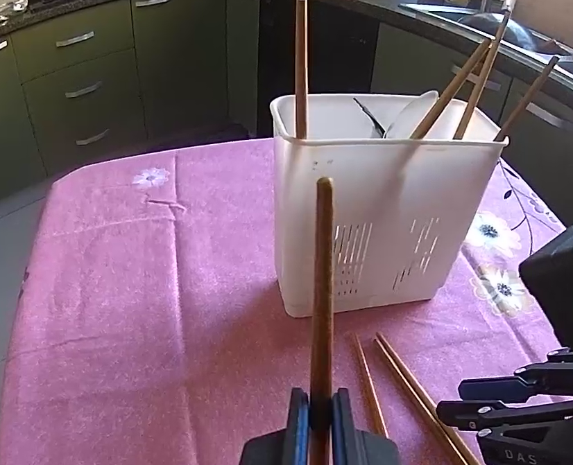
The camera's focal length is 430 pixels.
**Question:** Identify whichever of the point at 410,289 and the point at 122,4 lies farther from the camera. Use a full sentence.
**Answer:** Between the point at 410,289 and the point at 122,4, the greater distance from the camera belongs to the point at 122,4.

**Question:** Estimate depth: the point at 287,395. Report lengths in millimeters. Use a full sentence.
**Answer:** From the viewpoint of this photo, the point at 287,395 is 276 millimetres away.

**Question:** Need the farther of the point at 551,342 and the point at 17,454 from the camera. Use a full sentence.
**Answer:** Of the point at 551,342 and the point at 17,454, the more remote from the camera is the point at 551,342.

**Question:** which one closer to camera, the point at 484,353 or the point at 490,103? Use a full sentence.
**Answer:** Checking the point at 484,353 against the point at 490,103, the one with less depth is the point at 484,353.

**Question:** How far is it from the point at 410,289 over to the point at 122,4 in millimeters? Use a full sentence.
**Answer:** The estimated distance from the point at 122,4 to the point at 410,289 is 1581 millimetres.

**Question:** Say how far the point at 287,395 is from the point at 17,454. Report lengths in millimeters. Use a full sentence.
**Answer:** The distance from the point at 287,395 to the point at 17,454 is 204 millimetres.

